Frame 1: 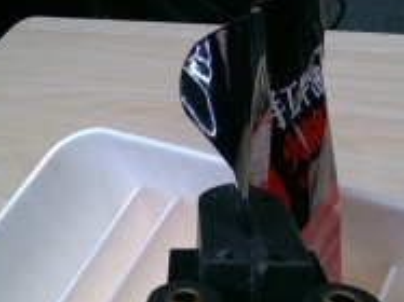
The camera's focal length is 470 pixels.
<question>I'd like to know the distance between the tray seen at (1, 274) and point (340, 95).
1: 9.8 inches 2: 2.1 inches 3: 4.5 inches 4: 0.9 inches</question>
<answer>1</answer>
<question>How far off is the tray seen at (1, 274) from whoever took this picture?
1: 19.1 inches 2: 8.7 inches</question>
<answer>2</answer>
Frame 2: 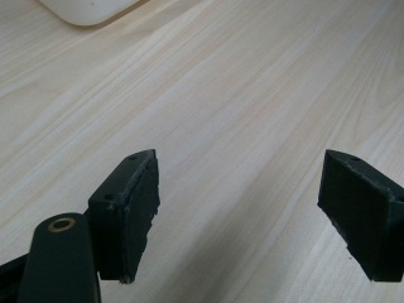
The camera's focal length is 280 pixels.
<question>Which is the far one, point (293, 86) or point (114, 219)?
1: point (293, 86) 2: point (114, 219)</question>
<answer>1</answer>
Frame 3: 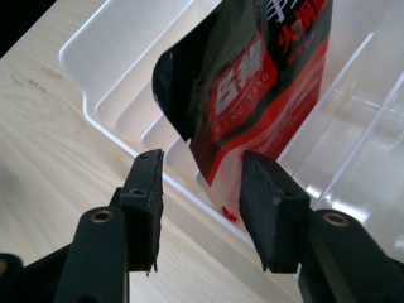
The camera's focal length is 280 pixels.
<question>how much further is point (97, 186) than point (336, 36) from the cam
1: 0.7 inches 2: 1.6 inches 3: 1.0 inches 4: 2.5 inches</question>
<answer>4</answer>
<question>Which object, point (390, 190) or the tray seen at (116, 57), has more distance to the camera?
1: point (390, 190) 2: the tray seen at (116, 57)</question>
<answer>2</answer>
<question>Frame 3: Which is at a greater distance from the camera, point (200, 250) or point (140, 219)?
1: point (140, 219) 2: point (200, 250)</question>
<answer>2</answer>
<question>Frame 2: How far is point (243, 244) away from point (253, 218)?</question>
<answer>0.6 inches</answer>
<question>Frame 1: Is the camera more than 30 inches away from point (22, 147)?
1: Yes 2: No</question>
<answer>2</answer>
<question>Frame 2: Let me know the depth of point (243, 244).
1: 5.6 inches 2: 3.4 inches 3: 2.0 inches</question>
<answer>1</answer>
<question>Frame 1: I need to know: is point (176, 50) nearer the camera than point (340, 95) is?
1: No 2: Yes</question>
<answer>1</answer>
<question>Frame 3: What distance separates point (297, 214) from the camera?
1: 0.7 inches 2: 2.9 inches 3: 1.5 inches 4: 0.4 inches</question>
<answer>2</answer>
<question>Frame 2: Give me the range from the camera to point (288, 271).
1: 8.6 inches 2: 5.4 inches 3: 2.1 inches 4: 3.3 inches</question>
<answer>2</answer>
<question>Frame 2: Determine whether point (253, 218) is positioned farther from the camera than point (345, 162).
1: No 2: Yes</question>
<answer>2</answer>
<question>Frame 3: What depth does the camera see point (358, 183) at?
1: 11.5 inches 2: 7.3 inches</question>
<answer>2</answer>
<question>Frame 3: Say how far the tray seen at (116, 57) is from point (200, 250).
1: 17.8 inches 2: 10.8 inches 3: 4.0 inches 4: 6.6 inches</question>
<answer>4</answer>
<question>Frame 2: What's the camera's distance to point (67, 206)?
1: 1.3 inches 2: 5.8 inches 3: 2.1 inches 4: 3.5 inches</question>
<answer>2</answer>
